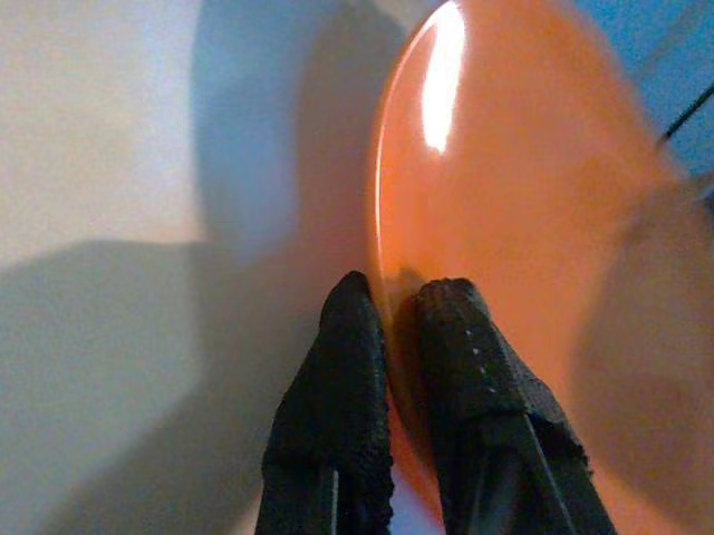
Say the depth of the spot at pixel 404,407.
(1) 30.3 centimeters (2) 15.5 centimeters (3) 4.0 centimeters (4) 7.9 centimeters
4
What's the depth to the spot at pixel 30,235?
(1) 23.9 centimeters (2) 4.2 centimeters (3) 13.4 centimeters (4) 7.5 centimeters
4
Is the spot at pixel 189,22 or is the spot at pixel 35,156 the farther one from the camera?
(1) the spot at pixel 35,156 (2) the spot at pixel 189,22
2
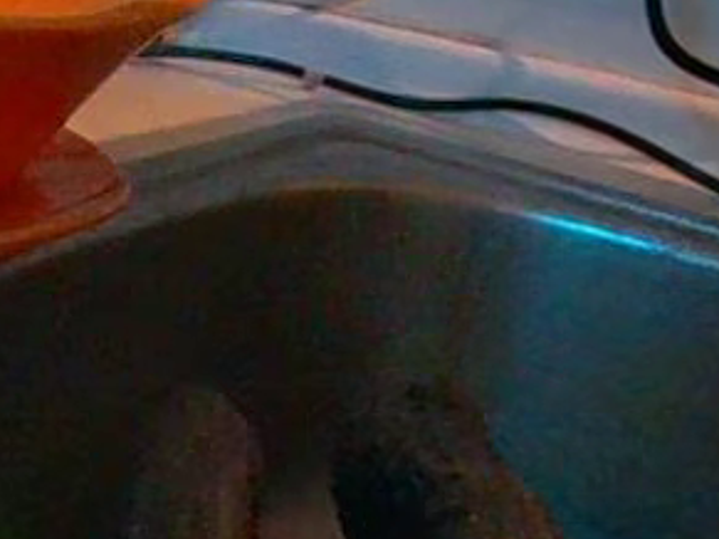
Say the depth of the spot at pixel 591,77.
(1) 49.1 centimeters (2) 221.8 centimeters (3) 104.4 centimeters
1
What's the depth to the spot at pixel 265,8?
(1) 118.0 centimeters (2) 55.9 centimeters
2
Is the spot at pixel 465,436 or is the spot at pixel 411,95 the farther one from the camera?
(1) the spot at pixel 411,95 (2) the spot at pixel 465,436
1
